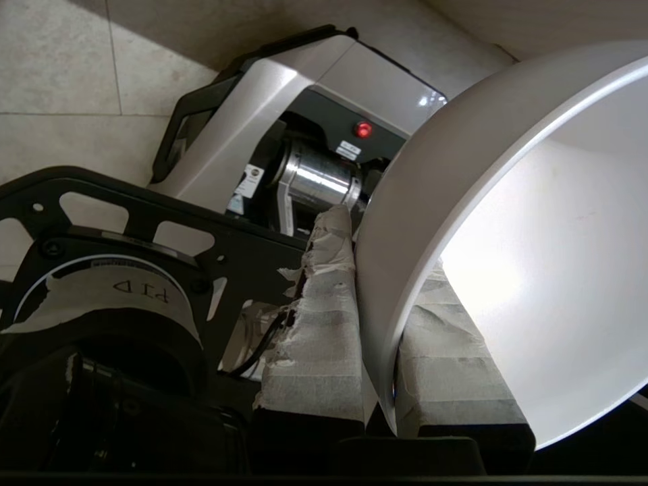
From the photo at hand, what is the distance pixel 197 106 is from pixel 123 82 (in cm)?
25.5

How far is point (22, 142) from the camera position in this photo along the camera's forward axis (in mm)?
862

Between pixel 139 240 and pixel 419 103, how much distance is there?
2.095ft

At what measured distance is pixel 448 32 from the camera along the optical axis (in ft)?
3.25

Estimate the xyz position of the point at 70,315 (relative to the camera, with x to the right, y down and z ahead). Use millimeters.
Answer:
(-117, 33, 202)

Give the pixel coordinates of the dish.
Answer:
(571, 256)

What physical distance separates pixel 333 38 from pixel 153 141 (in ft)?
1.48

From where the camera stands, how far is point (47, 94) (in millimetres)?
832

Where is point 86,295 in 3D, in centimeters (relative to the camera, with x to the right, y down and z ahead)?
(-11.8, 2.6, 21.8)

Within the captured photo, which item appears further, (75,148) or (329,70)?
(75,148)

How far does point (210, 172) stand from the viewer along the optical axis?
0.74 m

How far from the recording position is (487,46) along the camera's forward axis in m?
1.04

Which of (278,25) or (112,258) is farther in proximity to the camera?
(278,25)

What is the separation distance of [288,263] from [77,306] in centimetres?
13.3

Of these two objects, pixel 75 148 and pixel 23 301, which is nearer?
pixel 23 301

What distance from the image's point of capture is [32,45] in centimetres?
78.9

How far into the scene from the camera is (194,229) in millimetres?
281

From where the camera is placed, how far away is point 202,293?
11.09 inches
